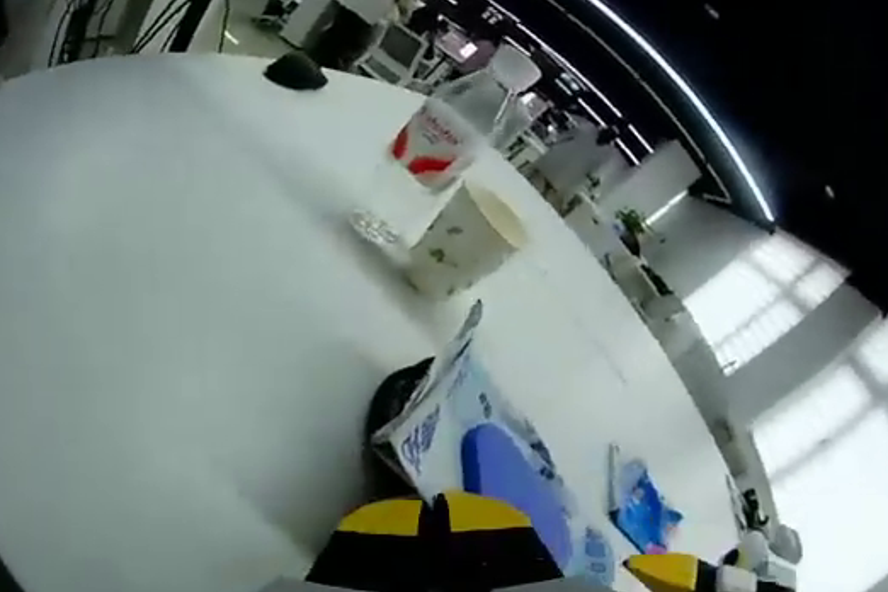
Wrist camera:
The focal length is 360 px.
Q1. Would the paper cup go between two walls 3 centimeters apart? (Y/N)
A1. N

